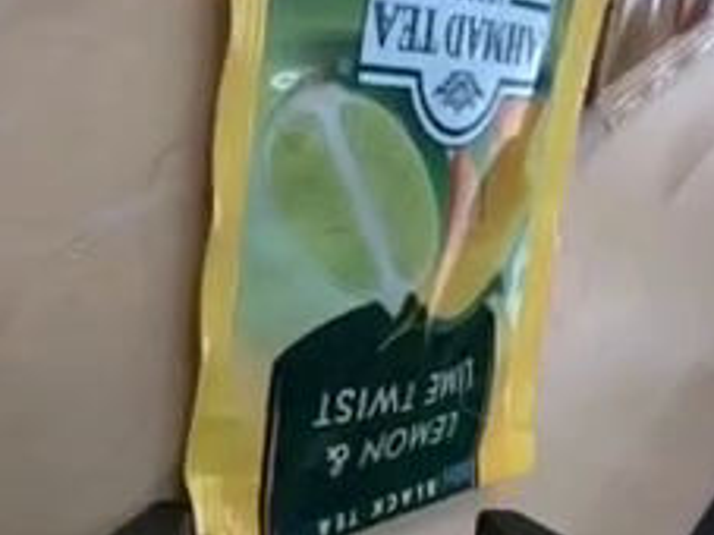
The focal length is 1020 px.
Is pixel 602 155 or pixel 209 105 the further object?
pixel 602 155

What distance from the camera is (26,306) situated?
0.081m

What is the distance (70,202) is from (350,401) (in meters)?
0.043

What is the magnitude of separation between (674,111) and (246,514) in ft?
0.309

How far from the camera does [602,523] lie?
0.183 m

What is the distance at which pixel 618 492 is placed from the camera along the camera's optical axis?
7.28 inches

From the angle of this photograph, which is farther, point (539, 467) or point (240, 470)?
point (539, 467)

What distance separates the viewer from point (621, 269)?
16.1cm

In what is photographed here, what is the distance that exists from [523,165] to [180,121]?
5.2 centimetres

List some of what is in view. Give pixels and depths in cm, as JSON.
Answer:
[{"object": "green-and-yellow sachet", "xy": [404, 281], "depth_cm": 11.5}]

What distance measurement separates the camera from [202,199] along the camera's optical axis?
0.305 feet

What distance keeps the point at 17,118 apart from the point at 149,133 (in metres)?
0.013

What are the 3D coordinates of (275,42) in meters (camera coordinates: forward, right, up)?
(0.093, -0.008, 0.020)

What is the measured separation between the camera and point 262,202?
0.317 ft

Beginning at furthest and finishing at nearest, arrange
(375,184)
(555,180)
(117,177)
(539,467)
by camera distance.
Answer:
(539,467) > (555,180) > (375,184) > (117,177)

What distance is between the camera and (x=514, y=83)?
0.121 metres

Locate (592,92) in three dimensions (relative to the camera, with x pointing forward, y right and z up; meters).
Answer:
(0.139, 0.030, 0.022)

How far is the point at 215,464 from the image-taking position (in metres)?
0.100
